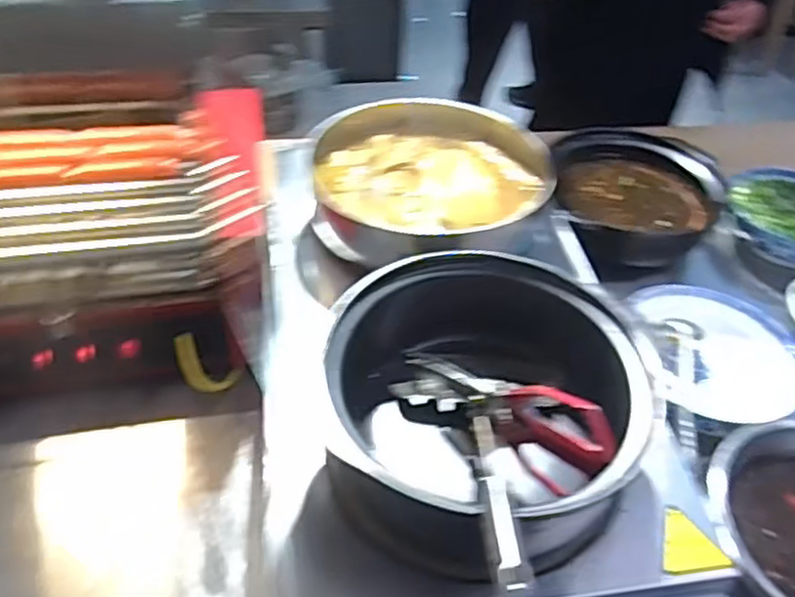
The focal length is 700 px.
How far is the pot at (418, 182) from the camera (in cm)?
87.3
